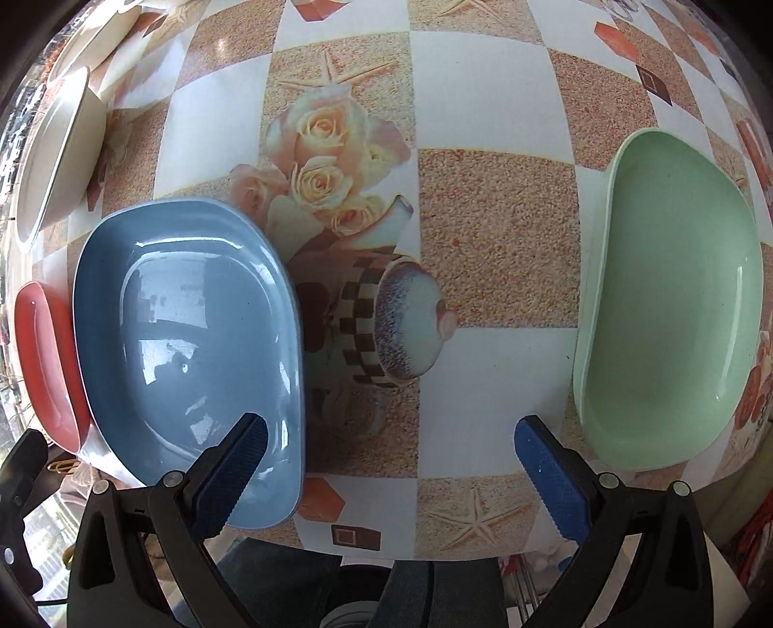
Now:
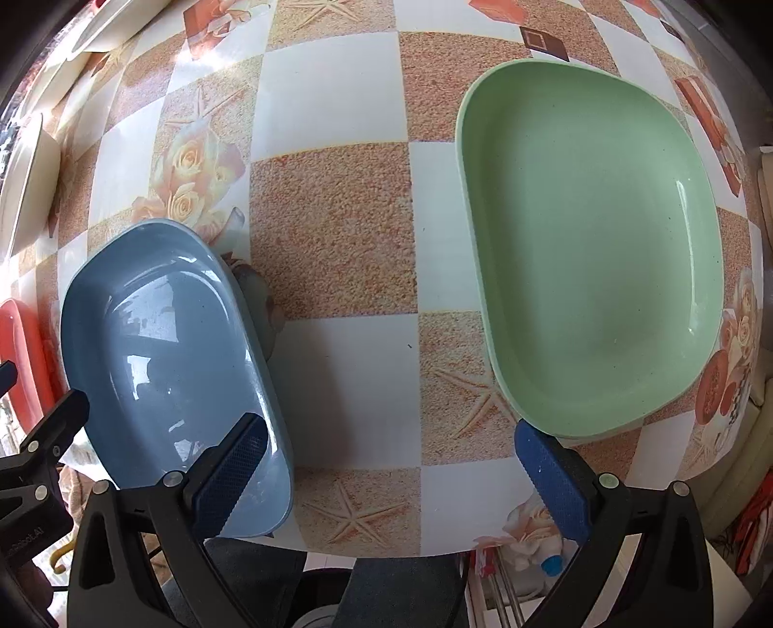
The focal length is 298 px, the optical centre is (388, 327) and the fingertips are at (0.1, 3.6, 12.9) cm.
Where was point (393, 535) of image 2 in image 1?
[508, 534]
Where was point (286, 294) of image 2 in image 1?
[461, 300]
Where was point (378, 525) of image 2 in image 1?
[498, 527]
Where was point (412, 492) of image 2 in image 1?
[532, 489]
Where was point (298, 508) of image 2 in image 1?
[422, 519]
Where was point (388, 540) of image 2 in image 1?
[501, 541]
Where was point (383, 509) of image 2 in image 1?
[507, 511]
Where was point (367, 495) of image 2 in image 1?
[498, 499]
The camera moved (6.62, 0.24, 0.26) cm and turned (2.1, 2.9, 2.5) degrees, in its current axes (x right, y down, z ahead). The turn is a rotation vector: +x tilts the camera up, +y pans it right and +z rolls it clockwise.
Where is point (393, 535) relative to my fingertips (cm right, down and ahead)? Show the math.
In image 1: (508, 534)
Lens distortion: too large to triangulate
Depth by eye: about 14.3 cm
Right of the camera: about 0.3 cm
Down from the camera: about 12.1 cm
Offset = (right, down, depth) - fingertips = (0.3, 12.1, 14.3) - (0.1, 3.6, 12.9) = (0.2, 8.5, 1.4) cm
Is that point where the fingertips would close? no
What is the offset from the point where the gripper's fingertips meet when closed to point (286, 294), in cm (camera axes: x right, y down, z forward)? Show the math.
In image 1: (461, 300)
Lens distortion: small
Corrected for the turn = (461, 300) rotated by (-2.1, -2.9, -2.5) degrees = (444, 308)
Disparity in x = 444 - 286 = 158 px
Pixels from centre = 444 - 388 = 56 px
Depth = (focal length * move right - pixels from centre * move ahead) / disparity = (298 * 6.62 - 56 * 0.26) / 158 = (1972.76 - 14.56) / 158 = 1958.2 / 158 = 12.4 cm
Right of the camera: about -4.5 cm
Down from the camera: about -1.5 cm
Offset = (right, down, depth) - fingertips = (-4.5, -1.5, 12.4) - (0.1, 3.6, 12.9) = (-4.6, -5.1, -0.5) cm
Is that point where the fingertips would close? no
